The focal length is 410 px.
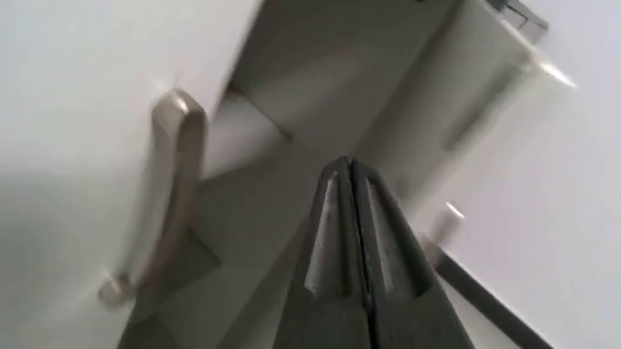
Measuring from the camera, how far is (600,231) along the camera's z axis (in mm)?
1094

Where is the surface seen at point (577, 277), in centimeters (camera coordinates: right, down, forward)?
(72.1, 28.0, 108.9)

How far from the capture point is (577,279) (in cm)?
108.8

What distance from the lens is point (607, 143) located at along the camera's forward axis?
1.001 metres

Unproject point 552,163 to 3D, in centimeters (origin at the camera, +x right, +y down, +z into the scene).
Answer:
(60.8, -2.8, 102.8)

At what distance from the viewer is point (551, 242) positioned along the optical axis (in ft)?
3.707

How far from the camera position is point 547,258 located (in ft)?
3.721

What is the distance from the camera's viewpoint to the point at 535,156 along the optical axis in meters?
1.051

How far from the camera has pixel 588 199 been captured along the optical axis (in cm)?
109.7

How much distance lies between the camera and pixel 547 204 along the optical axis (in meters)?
1.088

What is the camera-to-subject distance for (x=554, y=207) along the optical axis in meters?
1.096
